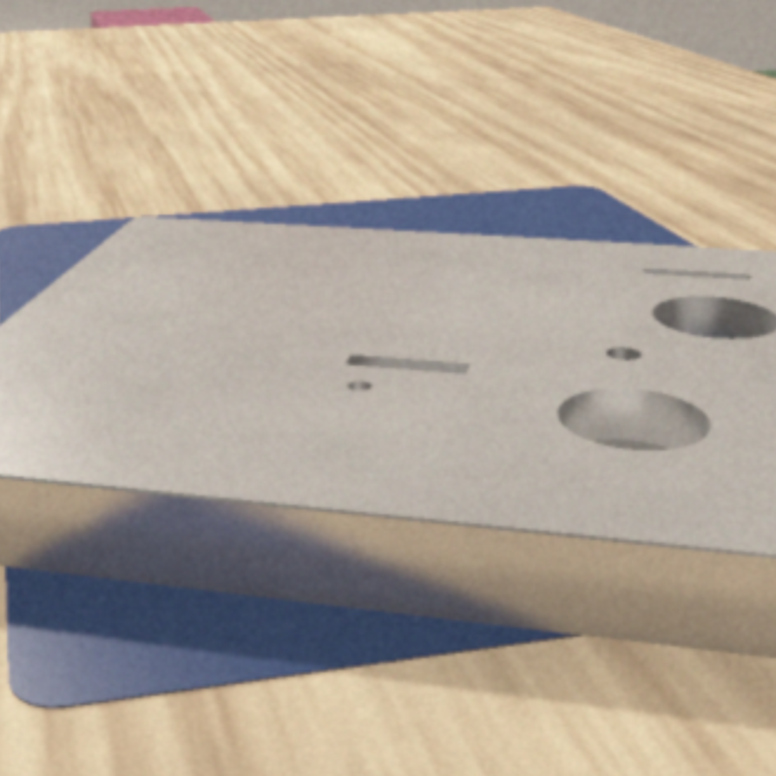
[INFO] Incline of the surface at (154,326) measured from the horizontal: 0 degrees
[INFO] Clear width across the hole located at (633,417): 30 millimeters
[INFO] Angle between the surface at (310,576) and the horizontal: 90 degrees
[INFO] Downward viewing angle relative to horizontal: 23 degrees
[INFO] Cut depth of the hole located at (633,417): 12 millimeters
